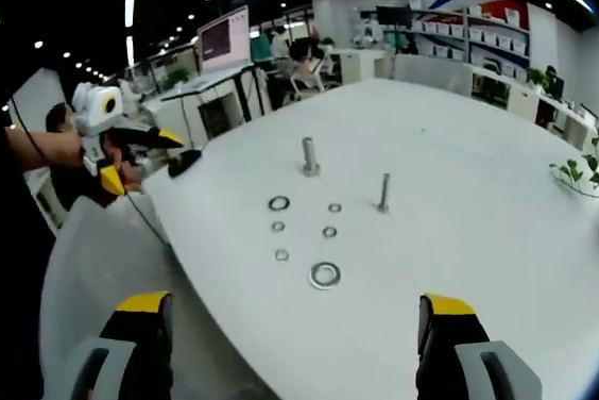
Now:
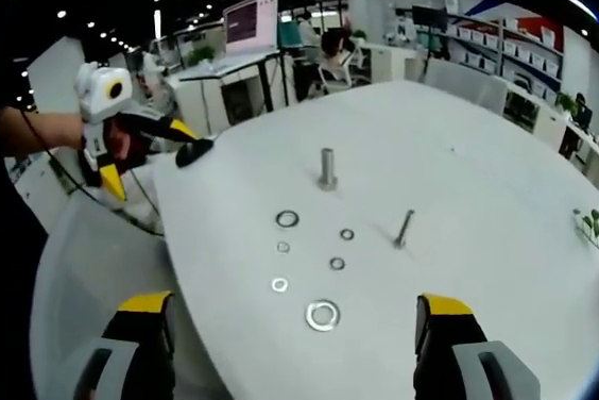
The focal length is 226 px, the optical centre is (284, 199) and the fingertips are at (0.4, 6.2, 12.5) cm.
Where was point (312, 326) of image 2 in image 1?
[315, 286]
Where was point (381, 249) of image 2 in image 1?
[367, 216]
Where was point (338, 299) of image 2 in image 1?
[335, 261]
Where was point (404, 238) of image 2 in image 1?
[386, 203]
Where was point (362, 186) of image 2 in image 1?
[343, 169]
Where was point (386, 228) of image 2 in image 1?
[368, 197]
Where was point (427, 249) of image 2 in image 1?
[409, 212]
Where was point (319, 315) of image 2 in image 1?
[320, 276]
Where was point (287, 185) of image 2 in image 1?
[274, 177]
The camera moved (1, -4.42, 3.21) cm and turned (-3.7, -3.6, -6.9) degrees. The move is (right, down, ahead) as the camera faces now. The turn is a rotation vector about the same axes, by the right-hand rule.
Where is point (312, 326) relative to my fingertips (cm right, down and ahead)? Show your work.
Same point in image 1: (315, 286)
Lens distortion: too large to triangulate
Depth by eye: about 20.2 cm
Right of the camera: about 2.8 cm
Down from the camera: about 12.9 cm
From the fingertips = (right, down, depth) - fingertips = (2.8, 12.9, 20.2) - (0.4, 6.2, 12.5) = (2.4, 6.7, 7.7) cm
Is that point where the fingertips would close? no
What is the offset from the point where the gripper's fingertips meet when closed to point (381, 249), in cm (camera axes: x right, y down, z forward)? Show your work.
Same point in image 1: (367, 216)
Lens distortion: too large to triangulate
Depth by eye: about 25.8 cm
Right of the camera: about 12.1 cm
Down from the camera: about 6.2 cm
From the fingertips = (right, down, depth) - fingertips = (12.1, 6.2, 25.8) - (0.4, 6.2, 12.5) = (11.7, 0.0, 13.3) cm
Is that point where the fingertips would close? no
